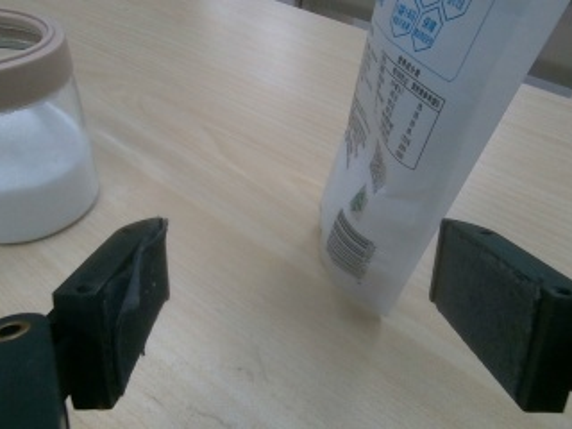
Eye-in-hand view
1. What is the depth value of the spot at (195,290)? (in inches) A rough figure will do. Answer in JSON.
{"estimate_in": 7}
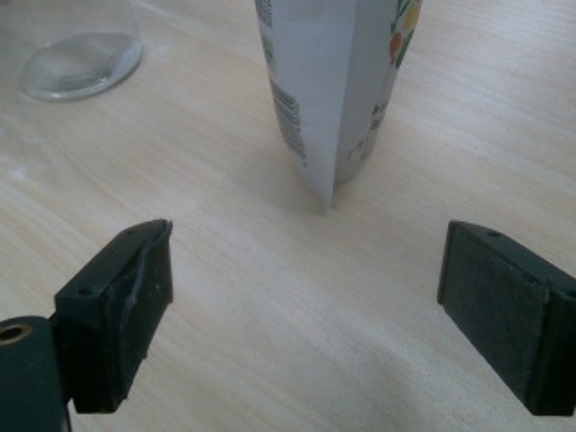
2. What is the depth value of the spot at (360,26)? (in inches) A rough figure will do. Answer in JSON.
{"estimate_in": 4}
